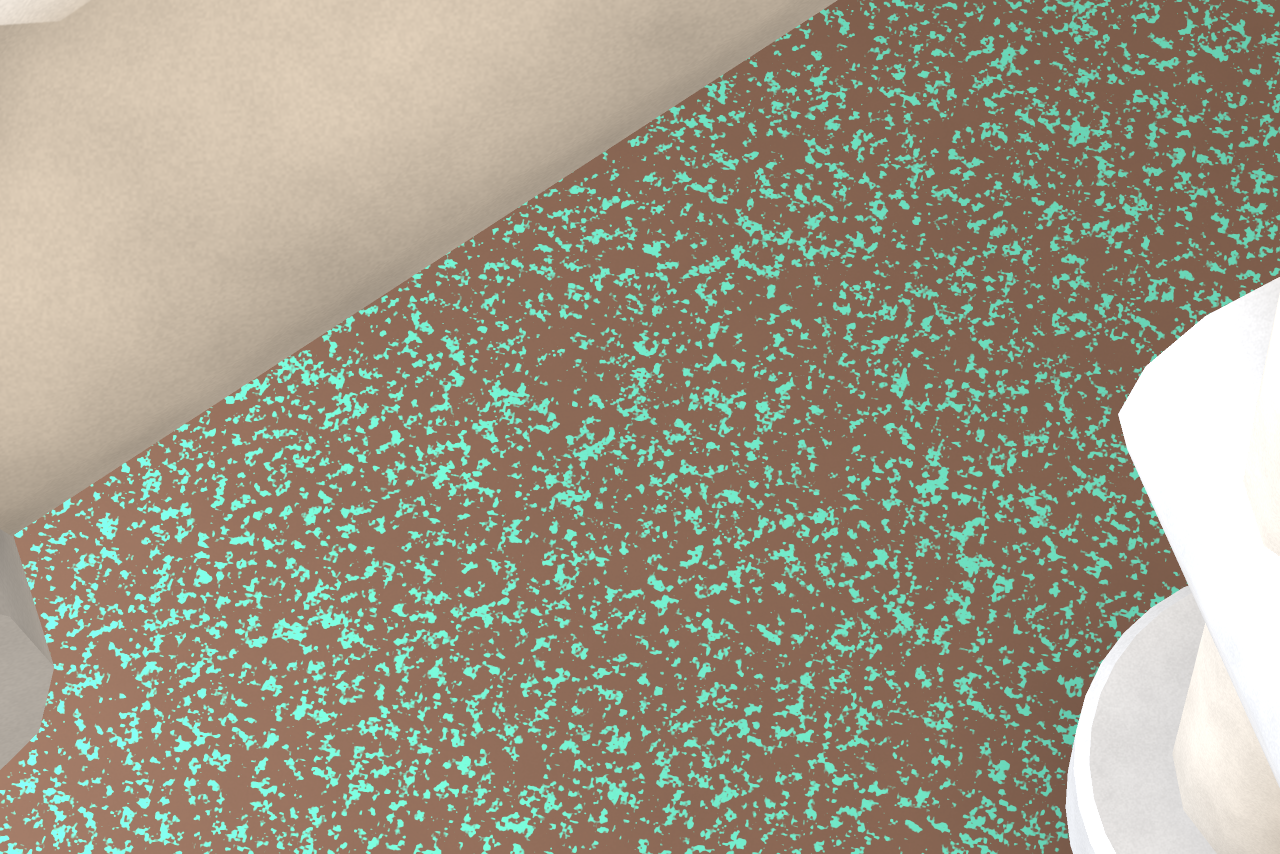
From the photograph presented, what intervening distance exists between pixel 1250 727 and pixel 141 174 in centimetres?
53.8

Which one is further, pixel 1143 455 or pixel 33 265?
pixel 1143 455

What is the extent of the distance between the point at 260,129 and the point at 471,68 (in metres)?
0.034

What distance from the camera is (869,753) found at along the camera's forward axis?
1.295 metres

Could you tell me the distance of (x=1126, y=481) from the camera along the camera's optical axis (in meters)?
1.338

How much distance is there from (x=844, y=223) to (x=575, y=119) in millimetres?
673

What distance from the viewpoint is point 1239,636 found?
3.635 feet

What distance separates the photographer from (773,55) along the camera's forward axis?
1409 mm

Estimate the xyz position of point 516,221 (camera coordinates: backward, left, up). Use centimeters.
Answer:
(-138.0, 3.8, 6.3)

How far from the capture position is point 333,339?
136.1cm

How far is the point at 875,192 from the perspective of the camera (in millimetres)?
1386

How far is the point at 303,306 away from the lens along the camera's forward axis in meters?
0.721

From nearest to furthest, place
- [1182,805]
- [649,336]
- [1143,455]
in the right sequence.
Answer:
[1143,455]
[1182,805]
[649,336]

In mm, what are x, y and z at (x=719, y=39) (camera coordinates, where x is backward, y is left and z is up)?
(-710, -13, 61)

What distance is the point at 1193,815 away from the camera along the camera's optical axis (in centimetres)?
124.4

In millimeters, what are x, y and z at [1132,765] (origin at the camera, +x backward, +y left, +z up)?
(-1255, -137, -94)

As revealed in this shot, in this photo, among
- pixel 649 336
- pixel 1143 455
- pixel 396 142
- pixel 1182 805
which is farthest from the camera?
pixel 649 336

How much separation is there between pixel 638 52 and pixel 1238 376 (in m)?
0.431

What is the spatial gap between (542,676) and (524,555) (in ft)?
0.130

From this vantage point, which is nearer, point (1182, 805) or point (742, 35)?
point (742, 35)

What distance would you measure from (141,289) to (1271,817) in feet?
1.862

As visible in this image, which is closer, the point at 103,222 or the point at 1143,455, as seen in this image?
the point at 103,222

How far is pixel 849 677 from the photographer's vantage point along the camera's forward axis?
4.288 ft
